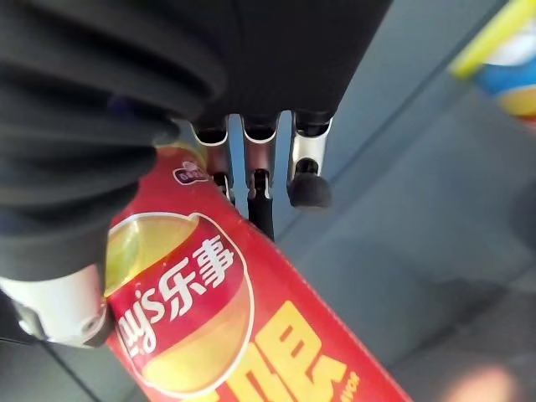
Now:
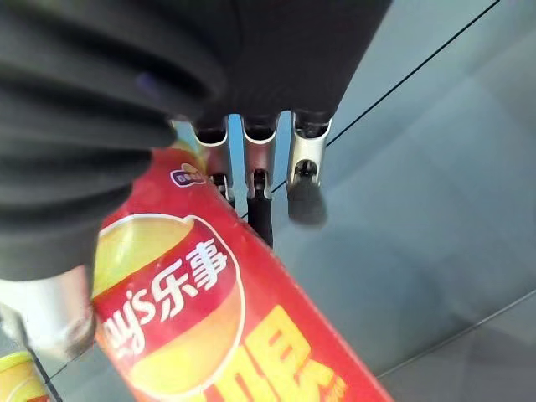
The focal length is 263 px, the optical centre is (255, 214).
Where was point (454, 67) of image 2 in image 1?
[432, 115]
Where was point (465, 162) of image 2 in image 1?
[454, 195]
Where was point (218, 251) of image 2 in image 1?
moved
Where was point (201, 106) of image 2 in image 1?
on the gripper
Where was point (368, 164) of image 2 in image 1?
[371, 205]
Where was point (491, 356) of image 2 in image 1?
[498, 358]
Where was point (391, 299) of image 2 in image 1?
[411, 314]
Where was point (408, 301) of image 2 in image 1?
[426, 315]
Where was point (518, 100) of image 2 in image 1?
[494, 137]
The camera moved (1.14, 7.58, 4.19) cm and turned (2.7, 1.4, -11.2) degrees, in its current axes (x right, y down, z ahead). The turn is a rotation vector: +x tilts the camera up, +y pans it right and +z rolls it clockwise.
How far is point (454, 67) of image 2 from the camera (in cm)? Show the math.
Match in image 1: (432, 115)
Lens distortion: small
With the camera's turn undone = (432, 115) rotated by (-2.7, -1.4, 11.2) degrees = (435, 165)
Parallax in y = 165 − 67 = 98 px
Pixels from centre = 165 − 214 = -49 px
Depth = (focal length × move down − pixels from centre × move ahead) ÷ parallax = (263 × 7.58 − (-49) × 4.19) ÷ 98 = (1993.54 − (-205.31)) ÷ 98 = 2198.85 ÷ 98 = 22.4 cm
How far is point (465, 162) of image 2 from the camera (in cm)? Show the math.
Match in image 1: (454, 195)
Lens distortion: small
With the camera's turn undone = (454, 195) rotated by (-2.7, -1.4, 11.2) degrees = (443, 245)
Parallax in y = 245 − 162 = 83 px
Pixels from centre = 245 − 214 = 31 px
Depth = (focal length × move down − pixels from centre × move ahead) ÷ parallax = (263 × 7.58 − 31 × 4.19) ÷ 83 = (1993.54 − 129.89) ÷ 83 = 1863.65 ÷ 83 = 22.5 cm
